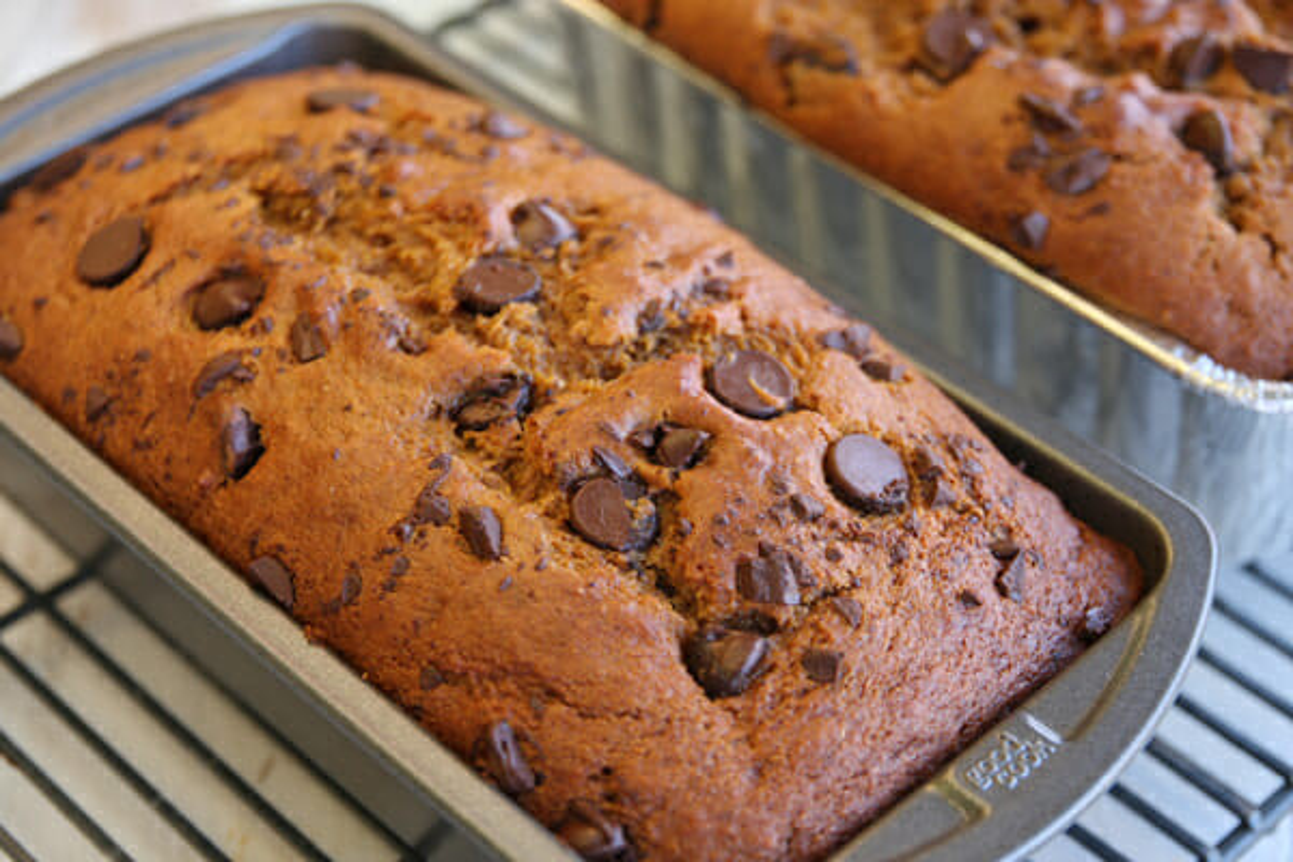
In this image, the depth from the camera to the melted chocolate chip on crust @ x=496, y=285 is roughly 30 centimeters.
